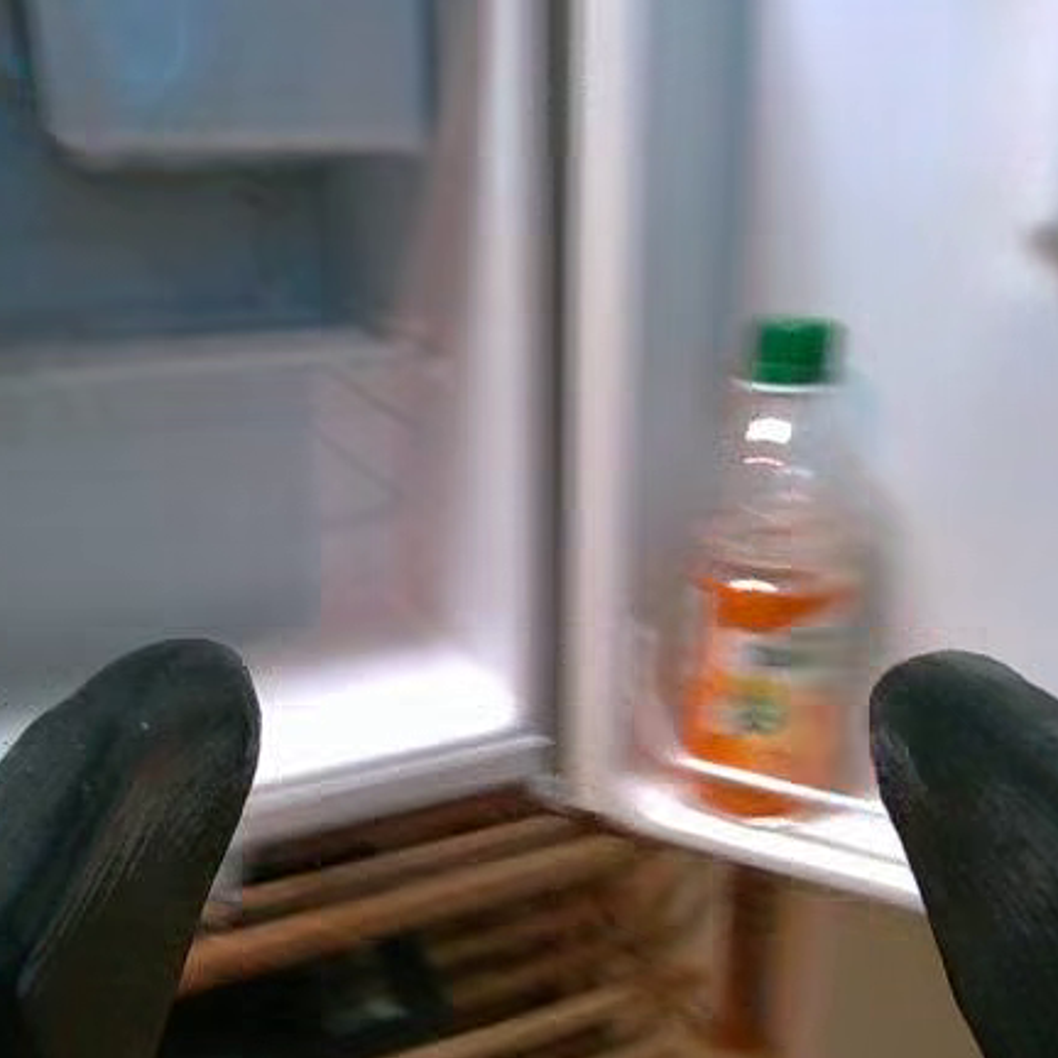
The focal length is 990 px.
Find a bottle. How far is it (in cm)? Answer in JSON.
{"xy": [780, 552], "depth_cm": 37.4}
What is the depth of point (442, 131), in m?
0.510
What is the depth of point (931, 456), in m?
0.364
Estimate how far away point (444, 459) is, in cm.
60.7
